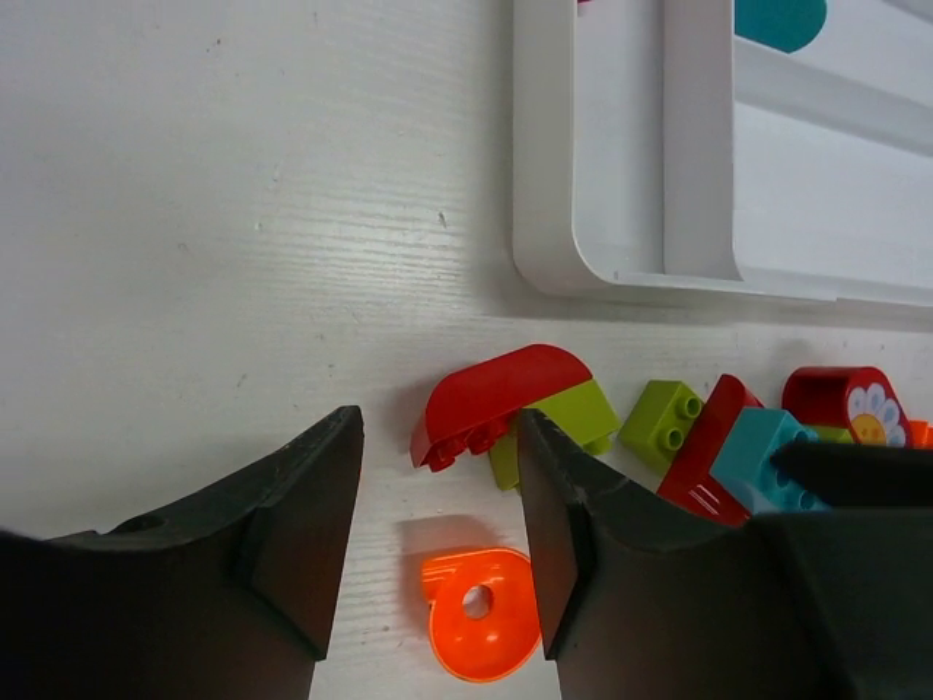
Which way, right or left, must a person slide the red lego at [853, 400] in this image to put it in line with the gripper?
left

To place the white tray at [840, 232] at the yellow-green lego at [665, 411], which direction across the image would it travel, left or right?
left

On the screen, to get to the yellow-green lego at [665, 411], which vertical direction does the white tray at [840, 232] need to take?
down

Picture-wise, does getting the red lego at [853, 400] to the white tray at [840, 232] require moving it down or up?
up

